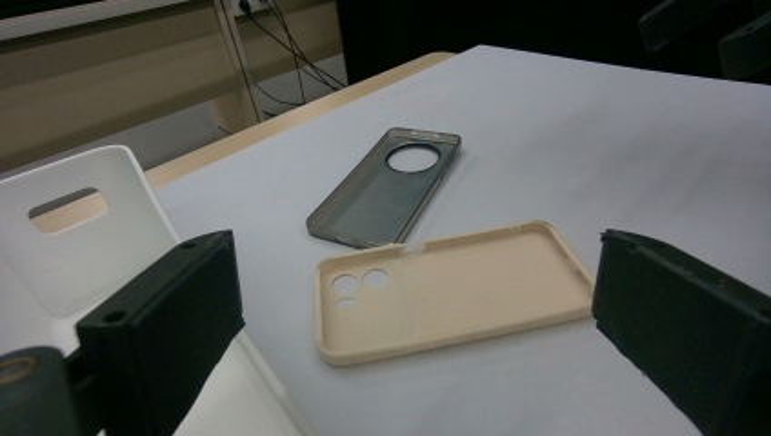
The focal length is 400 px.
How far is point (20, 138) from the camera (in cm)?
129.1
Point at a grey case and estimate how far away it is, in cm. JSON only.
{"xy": [388, 191], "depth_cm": 35.0}
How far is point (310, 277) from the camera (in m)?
0.279
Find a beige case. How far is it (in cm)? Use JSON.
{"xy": [455, 293], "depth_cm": 25.3}
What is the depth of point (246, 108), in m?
1.735
